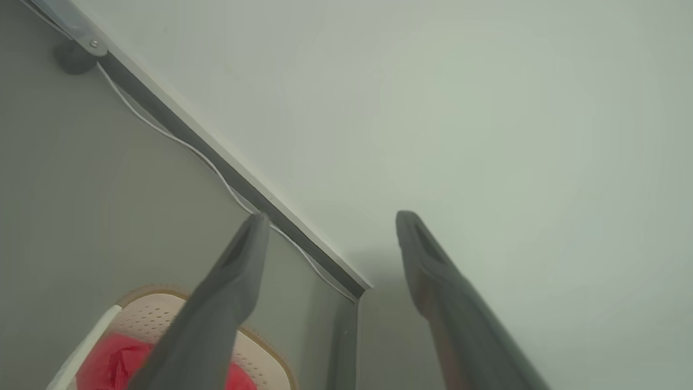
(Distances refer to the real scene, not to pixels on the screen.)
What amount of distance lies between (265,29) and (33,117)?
1.350 feet

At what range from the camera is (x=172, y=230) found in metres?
0.602

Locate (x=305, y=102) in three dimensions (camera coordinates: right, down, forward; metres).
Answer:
(-0.082, -0.189, 0.652)

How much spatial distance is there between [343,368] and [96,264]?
53.8cm

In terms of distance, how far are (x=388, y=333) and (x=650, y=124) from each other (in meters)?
0.657

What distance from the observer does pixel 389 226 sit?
83.4 cm

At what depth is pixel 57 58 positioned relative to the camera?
1.797ft

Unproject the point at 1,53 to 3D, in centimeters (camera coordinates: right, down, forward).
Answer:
(-57.3, -23.6, 48.8)

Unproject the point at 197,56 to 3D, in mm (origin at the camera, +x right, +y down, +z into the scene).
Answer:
(-291, -272, 615)

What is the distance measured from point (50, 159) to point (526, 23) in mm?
804

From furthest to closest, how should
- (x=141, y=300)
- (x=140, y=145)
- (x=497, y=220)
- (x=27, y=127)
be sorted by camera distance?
(x=497, y=220) > (x=140, y=145) > (x=27, y=127) > (x=141, y=300)

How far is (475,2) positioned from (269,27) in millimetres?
352

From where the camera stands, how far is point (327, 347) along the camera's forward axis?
0.796 metres

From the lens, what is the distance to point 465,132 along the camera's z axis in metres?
0.657

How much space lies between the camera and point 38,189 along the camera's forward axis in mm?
450

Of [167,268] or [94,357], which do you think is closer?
[94,357]

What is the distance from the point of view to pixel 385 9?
540 mm

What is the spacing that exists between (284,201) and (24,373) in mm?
555

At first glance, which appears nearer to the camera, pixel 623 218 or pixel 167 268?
pixel 167 268

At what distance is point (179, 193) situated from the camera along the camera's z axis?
0.653 metres

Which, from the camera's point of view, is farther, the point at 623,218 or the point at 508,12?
the point at 623,218

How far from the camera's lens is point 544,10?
0.517m

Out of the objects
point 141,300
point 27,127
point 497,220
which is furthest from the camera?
point 497,220
